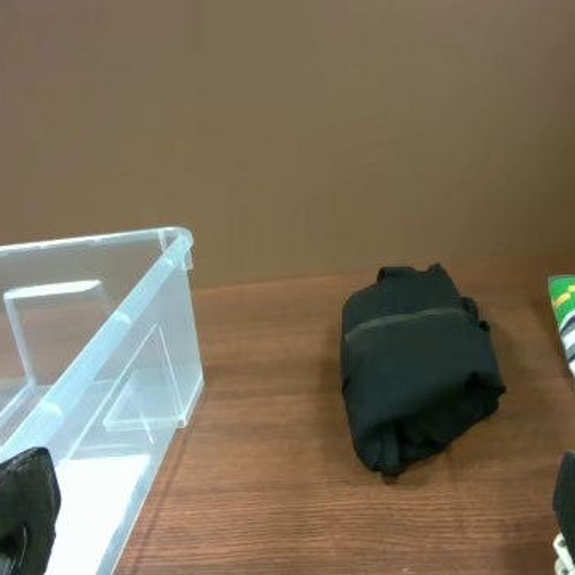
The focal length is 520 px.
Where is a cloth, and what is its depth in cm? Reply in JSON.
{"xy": [422, 380], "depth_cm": 32.0}
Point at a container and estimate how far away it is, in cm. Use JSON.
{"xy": [21, 348], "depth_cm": 46.8}
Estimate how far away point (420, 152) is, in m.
0.568
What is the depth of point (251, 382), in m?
0.450
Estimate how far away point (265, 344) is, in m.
0.506
